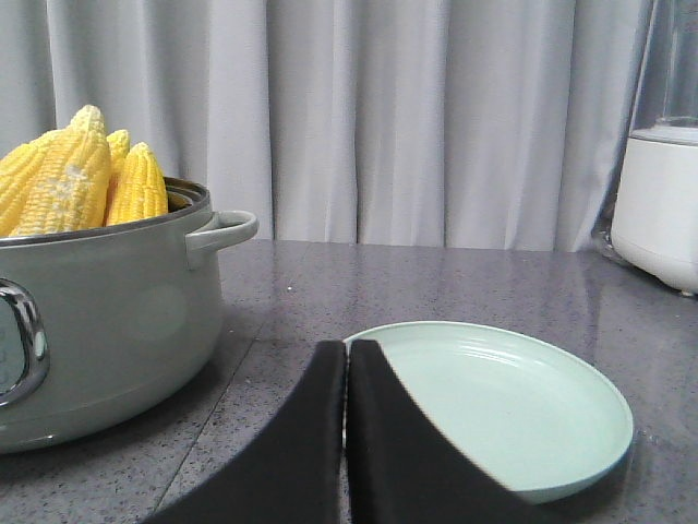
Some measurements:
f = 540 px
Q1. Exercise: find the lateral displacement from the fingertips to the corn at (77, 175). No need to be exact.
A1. Left 7 in

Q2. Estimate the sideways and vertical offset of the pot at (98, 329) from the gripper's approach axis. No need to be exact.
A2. Left 5 in, down 3 in

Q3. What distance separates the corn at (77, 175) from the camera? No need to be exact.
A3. About 15 in

